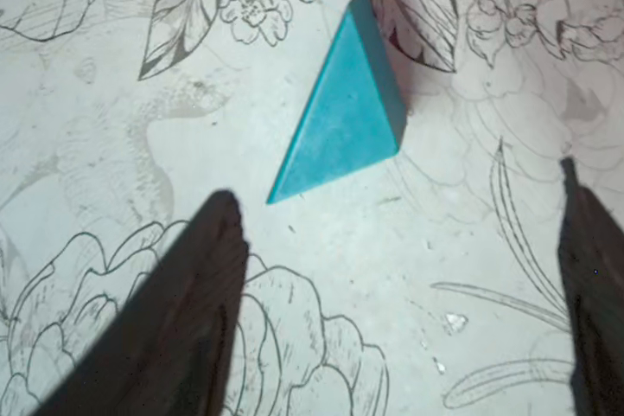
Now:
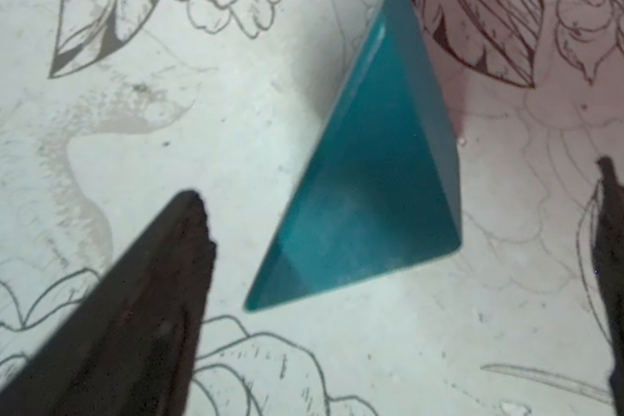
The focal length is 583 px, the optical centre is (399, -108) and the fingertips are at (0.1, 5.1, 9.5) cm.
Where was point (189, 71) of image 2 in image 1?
[231, 71]
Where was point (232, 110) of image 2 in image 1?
[258, 97]
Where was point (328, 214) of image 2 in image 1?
[317, 135]
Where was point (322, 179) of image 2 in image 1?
[310, 122]
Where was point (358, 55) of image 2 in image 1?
[334, 34]
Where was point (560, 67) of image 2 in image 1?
[471, 57]
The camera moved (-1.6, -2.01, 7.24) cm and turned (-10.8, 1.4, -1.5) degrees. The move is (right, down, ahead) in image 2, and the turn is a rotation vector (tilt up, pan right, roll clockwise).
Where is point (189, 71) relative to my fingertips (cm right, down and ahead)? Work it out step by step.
In image 1: (231, 71)
Lens distortion: small
Without the rotation = (231, 71) rotated by (10.8, -1.4, 1.5) degrees = (219, -48)
Parallax in y = -48 − 71 = -119 px
Pixels from centre = -48 − (-108) = 60 px
Depth = (focal length × move down − pixels from centre × move ahead) ÷ parallax = (583 × (-2.01) − 60 × 7.24) ÷ (-119) = (-1171.83 − 434.4) ÷ (-119) = -1606.23 ÷ (-119) = 13.5 cm
Right of the camera ≈ -4.8 cm
Down from the camera ≈ 3.8 cm
From the fingertips = (right, down, depth) − fingertips = (-4.8, 3.8, 13.5) − (0.1, 5.1, 9.5) = (-4.9, -1.3, 4.0) cm
Would the fingertips close on that exact spot? no
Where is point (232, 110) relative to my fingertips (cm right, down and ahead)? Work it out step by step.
In image 1: (258, 97)
Lens distortion: small
Without the rotation = (258, 97) rotated by (10.8, -1.4, 1.5) degrees = (246, -23)
Parallax in y = -23 − 110 = -133 px
Pixels from centre = -23 − (-108) = 85 px
Depth = (focal length × move down − pixels from centre × move ahead) ÷ parallax = (583 × (-2.01) − 85 × 7.24) ÷ (-133) = (-1171.83 − 615.4) ÷ (-133) = -1787.23 ÷ (-133) = 13.4 cm
Right of the camera ≈ -3.9 cm
Down from the camera ≈ 4.7 cm
From the fingertips = (right, down, depth) − fingertips = (-3.9, 4.7, 13.4) − (0.1, 5.1, 9.5) = (-4.0, -0.4, 3.9) cm
Would the fingertips close on that exact spot? no
